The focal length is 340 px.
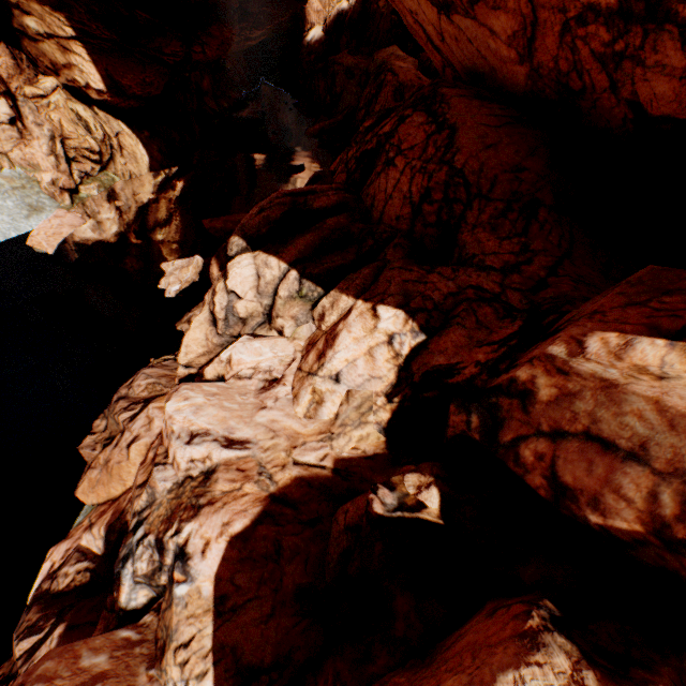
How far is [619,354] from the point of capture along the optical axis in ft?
12.5

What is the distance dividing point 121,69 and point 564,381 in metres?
27.9

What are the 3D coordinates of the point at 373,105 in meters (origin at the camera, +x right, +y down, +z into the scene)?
(2.75, -21.37, 30.88)

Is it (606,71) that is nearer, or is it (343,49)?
(606,71)

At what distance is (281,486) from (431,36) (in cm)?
1466

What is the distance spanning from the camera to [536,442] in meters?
3.93

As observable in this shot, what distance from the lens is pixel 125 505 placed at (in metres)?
8.03

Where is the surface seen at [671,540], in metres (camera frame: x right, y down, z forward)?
(2.48, 1.49, 2.59)

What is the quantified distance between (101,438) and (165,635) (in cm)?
801

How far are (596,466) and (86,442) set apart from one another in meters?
12.7

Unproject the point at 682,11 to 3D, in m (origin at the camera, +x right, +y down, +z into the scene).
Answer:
(4.47, -4.37, 4.52)

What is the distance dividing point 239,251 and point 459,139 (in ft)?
20.2

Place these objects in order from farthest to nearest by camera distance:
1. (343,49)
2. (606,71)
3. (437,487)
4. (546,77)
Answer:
(343,49) → (546,77) → (606,71) → (437,487)

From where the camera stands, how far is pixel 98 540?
804 centimetres

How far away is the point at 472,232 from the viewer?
7652 millimetres

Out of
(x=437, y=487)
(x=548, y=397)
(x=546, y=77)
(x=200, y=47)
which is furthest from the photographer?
(x=200, y=47)

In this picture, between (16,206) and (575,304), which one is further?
(16,206)

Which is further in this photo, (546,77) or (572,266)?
(546,77)

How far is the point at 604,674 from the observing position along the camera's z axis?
2.40 m

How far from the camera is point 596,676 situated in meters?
2.37

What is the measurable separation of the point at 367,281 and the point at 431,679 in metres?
6.74

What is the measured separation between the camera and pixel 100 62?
1956 cm

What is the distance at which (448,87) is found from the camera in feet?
30.6
